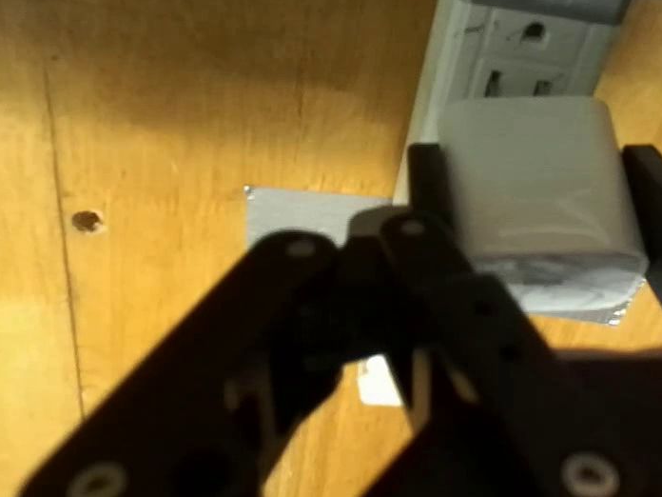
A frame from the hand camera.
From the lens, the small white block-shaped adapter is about 6 inches away.
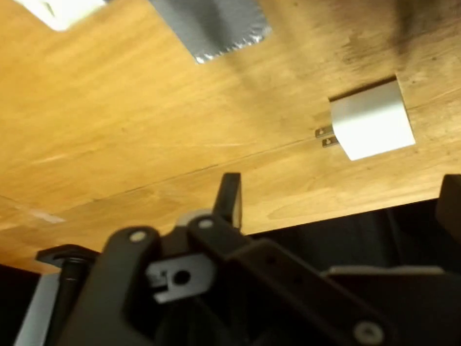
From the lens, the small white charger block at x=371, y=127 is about 8 inches away.
